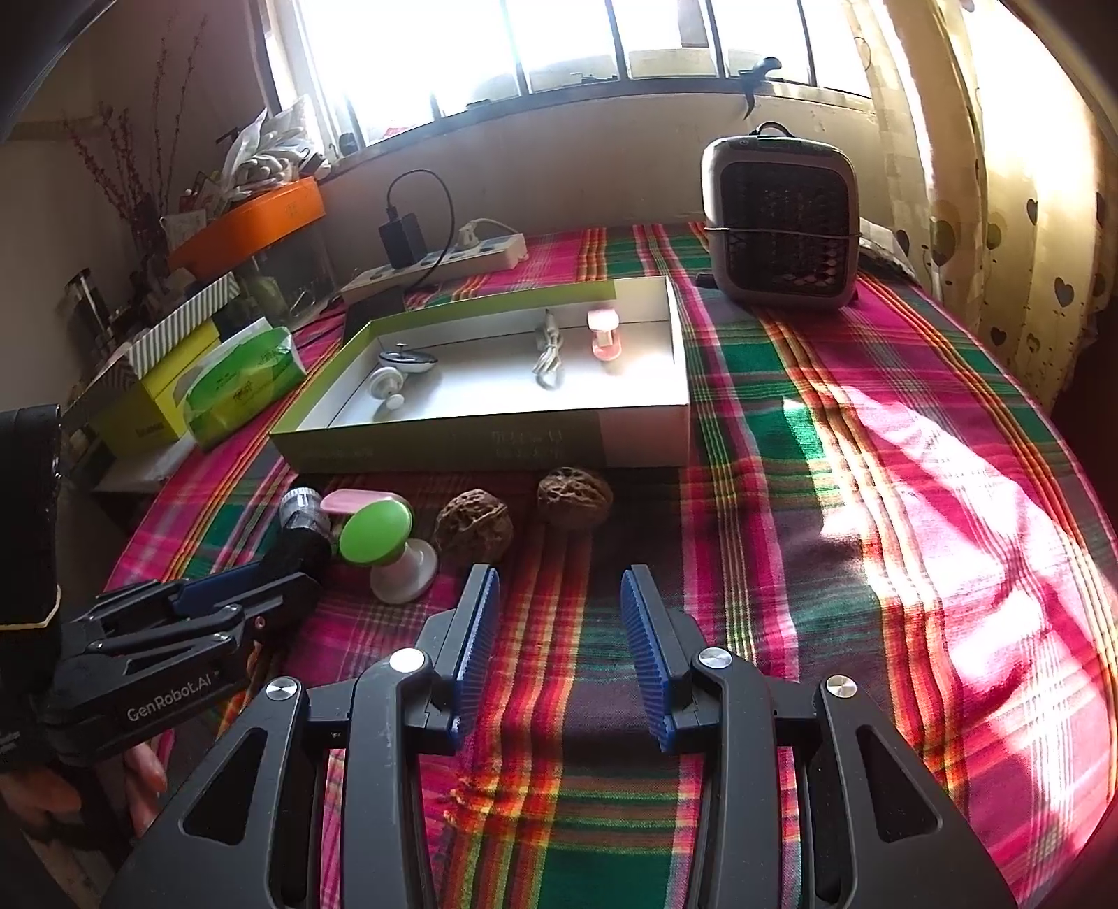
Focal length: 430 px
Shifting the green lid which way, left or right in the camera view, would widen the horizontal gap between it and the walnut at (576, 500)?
left
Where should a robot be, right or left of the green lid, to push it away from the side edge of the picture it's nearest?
left
